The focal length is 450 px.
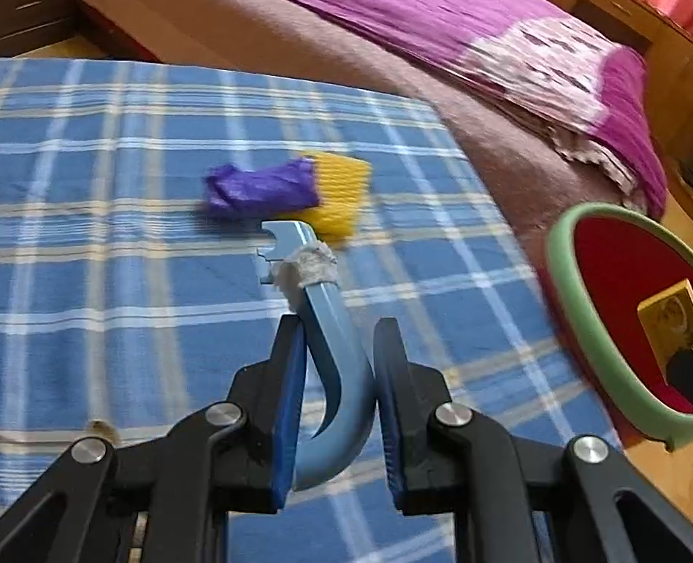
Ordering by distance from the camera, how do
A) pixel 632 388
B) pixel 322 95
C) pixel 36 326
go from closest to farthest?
pixel 36 326 < pixel 632 388 < pixel 322 95

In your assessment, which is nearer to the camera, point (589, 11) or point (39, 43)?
point (39, 43)

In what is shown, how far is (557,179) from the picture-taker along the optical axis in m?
0.697

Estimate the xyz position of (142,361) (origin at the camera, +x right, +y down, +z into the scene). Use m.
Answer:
(-0.103, 0.043, 0.211)

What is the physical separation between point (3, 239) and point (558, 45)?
139.9 cm

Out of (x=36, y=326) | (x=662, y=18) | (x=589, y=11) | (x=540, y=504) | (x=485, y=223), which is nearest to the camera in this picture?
(x=540, y=504)

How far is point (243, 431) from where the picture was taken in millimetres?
76

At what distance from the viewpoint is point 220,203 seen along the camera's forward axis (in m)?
0.267

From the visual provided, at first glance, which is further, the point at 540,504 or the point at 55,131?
the point at 55,131

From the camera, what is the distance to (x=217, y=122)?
34.8 centimetres

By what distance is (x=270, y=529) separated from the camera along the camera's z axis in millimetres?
182

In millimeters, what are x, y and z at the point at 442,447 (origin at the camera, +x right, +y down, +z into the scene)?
(17, 30, 76)

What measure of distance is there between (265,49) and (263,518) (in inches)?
35.95

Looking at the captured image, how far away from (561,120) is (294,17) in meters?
0.583

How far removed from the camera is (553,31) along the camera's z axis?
124.2cm

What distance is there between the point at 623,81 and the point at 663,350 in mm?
1210

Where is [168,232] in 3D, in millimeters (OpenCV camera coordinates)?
(-112, -28, 265)

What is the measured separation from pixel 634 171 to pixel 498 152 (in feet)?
0.845

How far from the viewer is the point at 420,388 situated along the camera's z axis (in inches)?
3.51

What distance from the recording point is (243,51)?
0.896 meters

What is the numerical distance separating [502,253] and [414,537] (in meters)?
0.234

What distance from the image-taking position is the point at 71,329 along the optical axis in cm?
20.4

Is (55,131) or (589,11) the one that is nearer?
(55,131)
